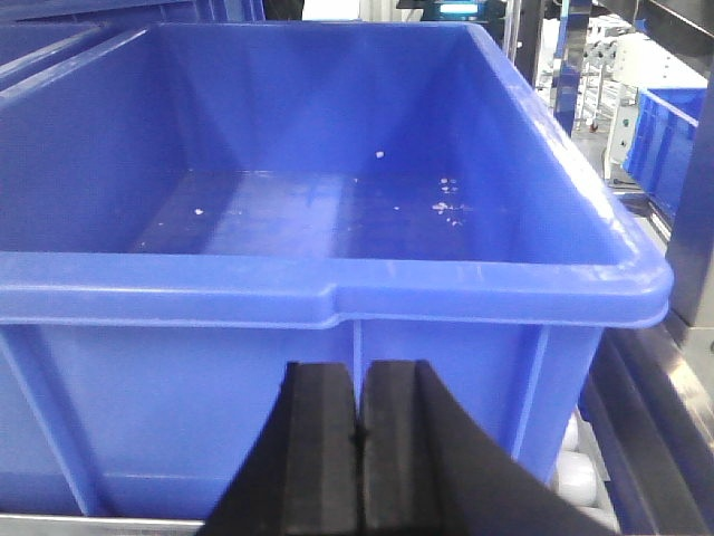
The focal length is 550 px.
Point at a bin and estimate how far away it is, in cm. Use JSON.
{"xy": [667, 120], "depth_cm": 96.0}
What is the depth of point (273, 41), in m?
0.58
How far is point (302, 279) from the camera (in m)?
0.19
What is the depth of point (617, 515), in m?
0.32
